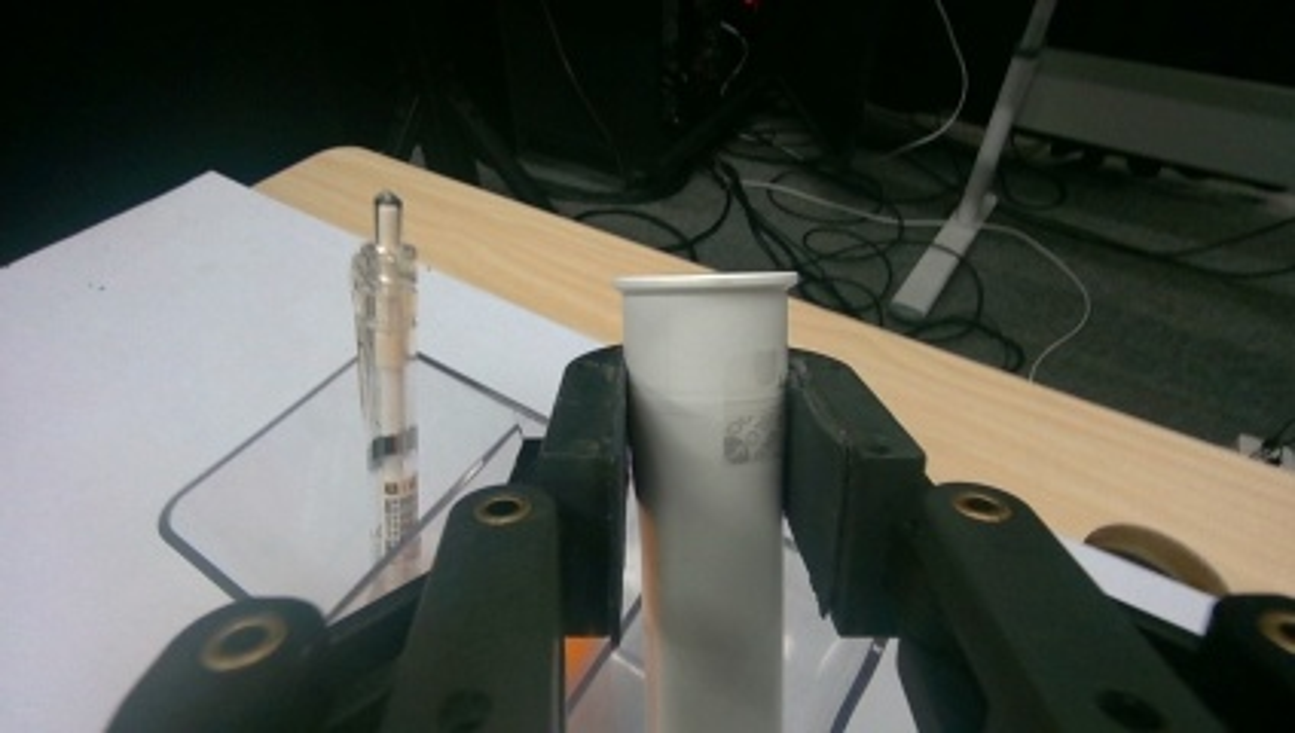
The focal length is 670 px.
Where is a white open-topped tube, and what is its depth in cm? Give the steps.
Location: (713, 572)
Edges: (639, 502), (780, 502)
Span in pixels = 780 - 639 = 141 px
True span ≈ 1.9 cm
Distance from the camera = focal length · true span / span in pixels = 670 · 1.9 / 141 = 9.0 cm
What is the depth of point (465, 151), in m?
1.325
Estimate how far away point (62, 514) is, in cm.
24.6
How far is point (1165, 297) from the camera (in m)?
1.225
